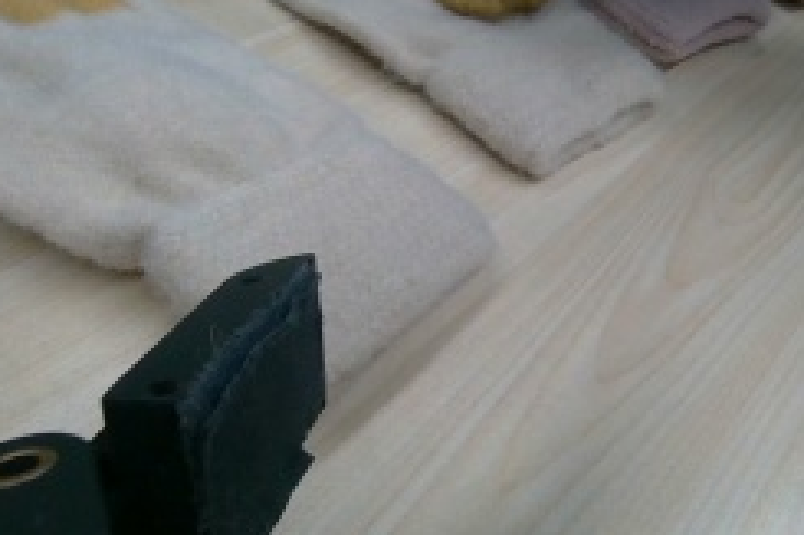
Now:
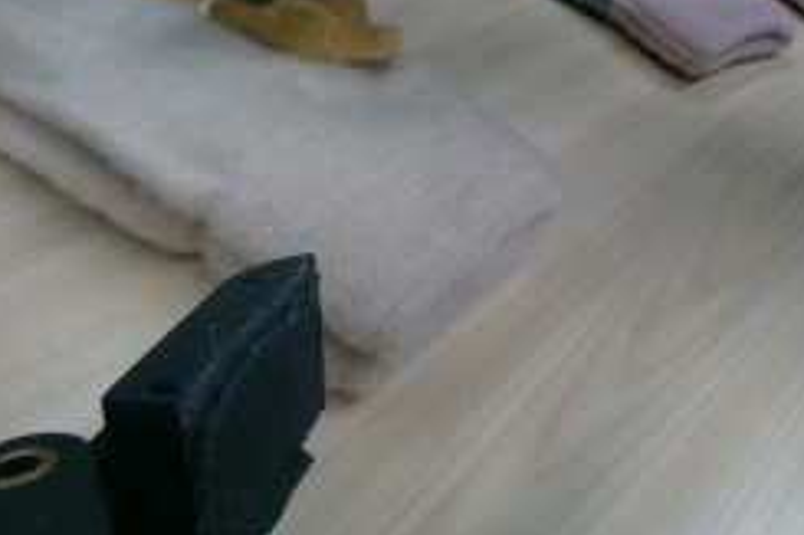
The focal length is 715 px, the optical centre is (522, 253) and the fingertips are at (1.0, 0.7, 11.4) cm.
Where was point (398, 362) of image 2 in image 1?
[357, 374]
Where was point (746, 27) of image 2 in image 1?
[718, 12]
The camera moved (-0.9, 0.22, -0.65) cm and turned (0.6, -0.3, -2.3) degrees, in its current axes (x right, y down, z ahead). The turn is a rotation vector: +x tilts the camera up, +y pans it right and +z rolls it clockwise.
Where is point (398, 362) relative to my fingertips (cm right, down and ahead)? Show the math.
Same point in image 1: (357, 374)
Lens distortion: small
Without the rotation = (357, 374) rotated by (-0.6, 0.3, 2.3) degrees = (356, 375)
Parallax in x = 356 - 398 = -42 px
Pixels from centre = 356 - 522 = -166 px
Depth = (focal length · move right - pixels from centre · move ahead) / parallax = (715 · (-0.9) - (-166) · (-0.65)) / (-42) = (-643.5 - 107.9) / (-42) = -751.4 / (-42) = 17.9 cm
Right of the camera = (x - centre x) · depth / focal length = (398 - 522) · 17.9 / 715 = -3.1 cm
Down from the camera = (y - centre y) · depth / focal length = (362 - 253) · 17.9 / 715 = 2.7 cm
Offset = (right, down, depth) - fingertips = (-3.1, 2.7, 17.9) - (1.0, 0.7, 11.4) = (-4.1, 2.0, 6.5) cm
Between the fingers? no
